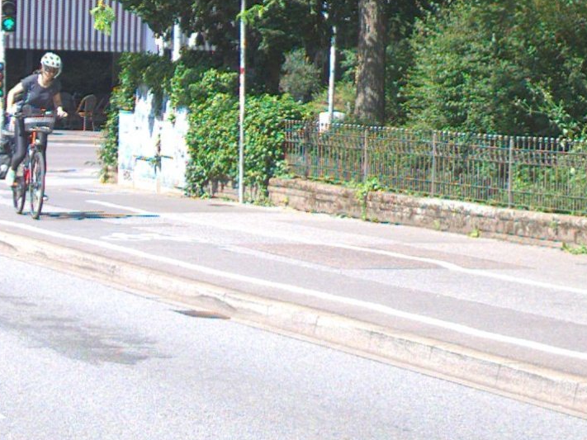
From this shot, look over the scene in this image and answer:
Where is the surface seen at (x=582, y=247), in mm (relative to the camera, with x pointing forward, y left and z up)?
(25849, -2624, -243)

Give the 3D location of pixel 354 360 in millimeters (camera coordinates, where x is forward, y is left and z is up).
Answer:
(16714, -356, -820)

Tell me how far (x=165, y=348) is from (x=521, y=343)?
211 cm

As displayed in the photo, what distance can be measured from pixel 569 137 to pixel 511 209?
172cm

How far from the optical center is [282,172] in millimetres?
33958

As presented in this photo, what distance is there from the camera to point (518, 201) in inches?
1099

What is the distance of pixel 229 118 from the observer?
36077mm

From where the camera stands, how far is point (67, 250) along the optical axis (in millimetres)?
25110

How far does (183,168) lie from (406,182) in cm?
830

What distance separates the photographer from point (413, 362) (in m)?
16.7

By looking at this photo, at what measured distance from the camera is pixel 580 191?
1045 inches

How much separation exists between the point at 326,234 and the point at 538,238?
2099 mm

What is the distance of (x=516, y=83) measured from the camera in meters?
28.9

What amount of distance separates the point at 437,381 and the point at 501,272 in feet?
23.8

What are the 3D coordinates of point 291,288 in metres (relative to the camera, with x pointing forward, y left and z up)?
(20.31, 0.02, -0.49)

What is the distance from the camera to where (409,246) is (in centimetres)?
2568

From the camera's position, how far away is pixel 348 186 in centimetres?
3215
